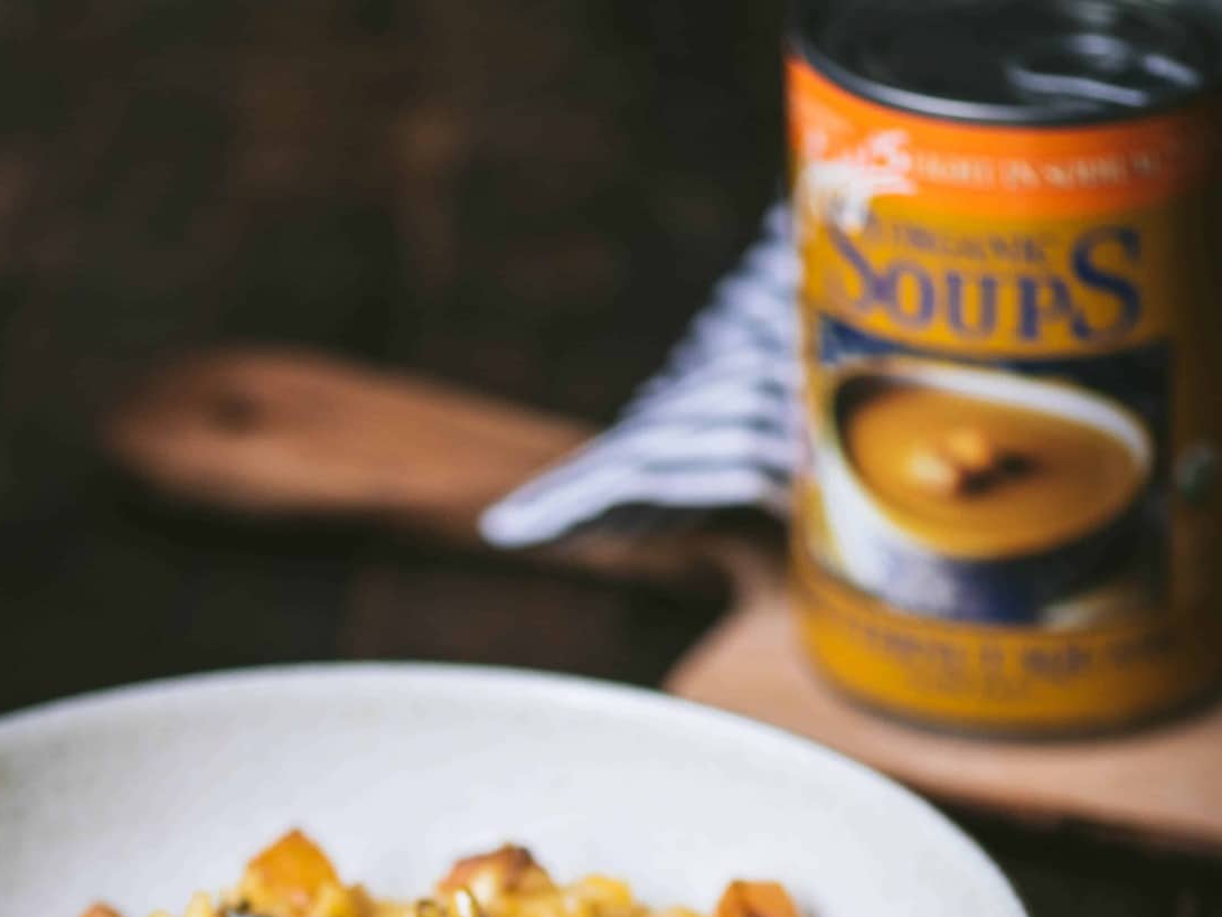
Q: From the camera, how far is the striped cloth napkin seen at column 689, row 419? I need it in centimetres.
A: About 78.8 cm.
